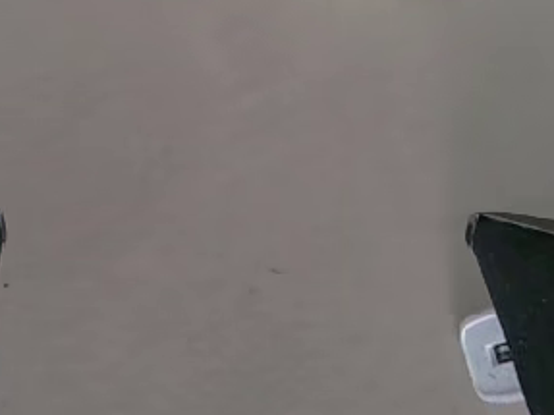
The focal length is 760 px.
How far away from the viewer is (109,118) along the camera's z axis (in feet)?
0.715

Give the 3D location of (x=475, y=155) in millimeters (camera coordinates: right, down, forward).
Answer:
(61, -17, 248)

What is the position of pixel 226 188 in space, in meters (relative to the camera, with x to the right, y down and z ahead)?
(-0.015, -0.006, 0.222)

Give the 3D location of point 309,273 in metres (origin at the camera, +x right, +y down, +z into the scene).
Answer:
(0.009, 0.018, 0.222)

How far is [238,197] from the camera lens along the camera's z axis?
22.2cm

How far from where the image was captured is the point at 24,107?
0.212 m

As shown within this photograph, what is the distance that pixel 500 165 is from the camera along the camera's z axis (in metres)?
0.249

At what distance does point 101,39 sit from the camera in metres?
0.225

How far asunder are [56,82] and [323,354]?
108 millimetres

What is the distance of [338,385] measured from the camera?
0.701ft

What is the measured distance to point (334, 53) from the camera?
0.805 feet

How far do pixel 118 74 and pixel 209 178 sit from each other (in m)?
0.042

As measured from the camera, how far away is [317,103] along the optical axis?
23.9 centimetres

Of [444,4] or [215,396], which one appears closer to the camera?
[215,396]

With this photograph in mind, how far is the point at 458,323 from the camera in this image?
9.02 inches

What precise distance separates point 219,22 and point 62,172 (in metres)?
0.070

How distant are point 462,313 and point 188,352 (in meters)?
0.081

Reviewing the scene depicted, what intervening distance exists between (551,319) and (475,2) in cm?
19.8

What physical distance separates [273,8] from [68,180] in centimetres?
8.8
